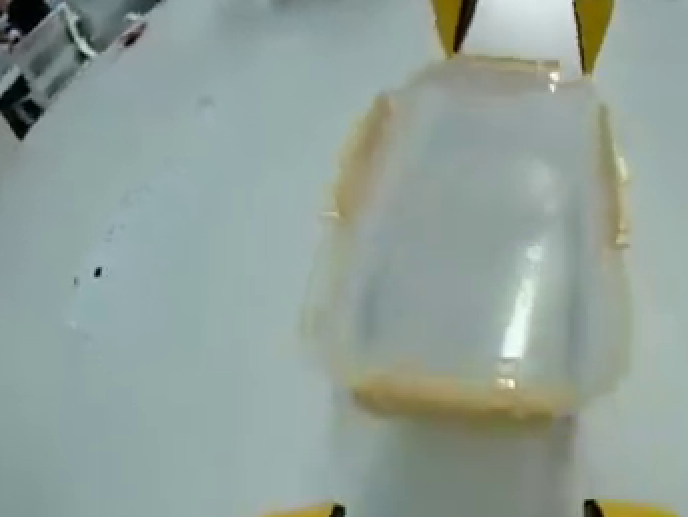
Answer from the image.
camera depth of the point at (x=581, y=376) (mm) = 168
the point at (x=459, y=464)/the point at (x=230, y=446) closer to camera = point at (x=459, y=464)
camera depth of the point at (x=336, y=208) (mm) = 267
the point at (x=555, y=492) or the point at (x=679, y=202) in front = point at (x=555, y=492)
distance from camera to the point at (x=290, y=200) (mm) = 284
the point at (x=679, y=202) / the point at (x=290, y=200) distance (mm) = 255
